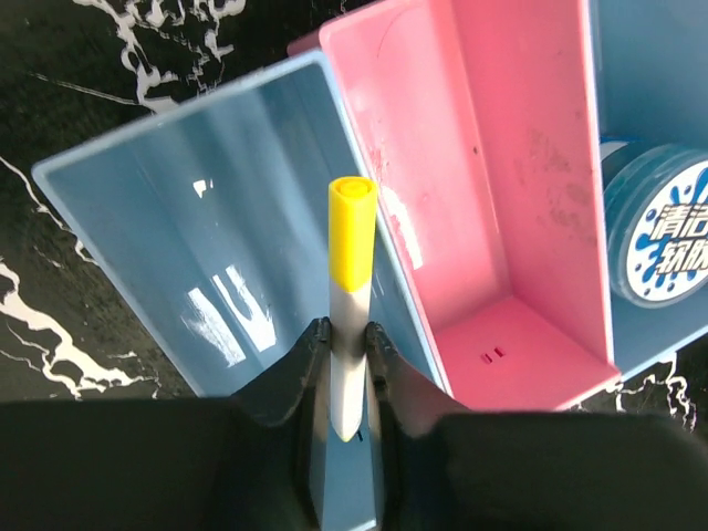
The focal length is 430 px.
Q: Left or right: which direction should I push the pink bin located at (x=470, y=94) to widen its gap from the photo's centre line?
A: right
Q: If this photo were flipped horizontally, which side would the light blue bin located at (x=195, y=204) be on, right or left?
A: right
